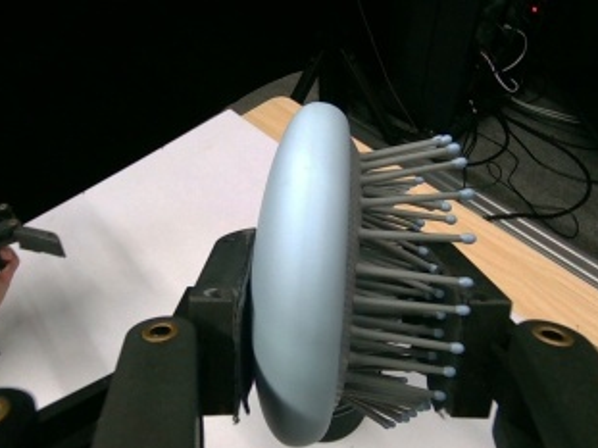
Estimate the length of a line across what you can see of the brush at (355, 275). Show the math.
Actual size ≈ 4.0 cm
Edge pixels: (253, 271), (472, 281)
Apparent size = √((472 − 253)² + (281 − 271)²) = 219 px
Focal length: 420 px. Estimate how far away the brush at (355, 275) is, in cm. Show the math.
Distance from the camera = focal length × actual size ÷ apparent size = 420 × 4.0 ÷ 219 = 7.7 cm
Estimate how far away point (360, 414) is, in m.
0.351
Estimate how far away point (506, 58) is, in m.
1.432
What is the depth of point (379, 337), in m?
0.082
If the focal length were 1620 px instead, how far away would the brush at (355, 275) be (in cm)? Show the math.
Distance from the camera = focal length × actual size ÷ apparent size = 1620 × 4.0 ÷ 219 = 29.6 cm
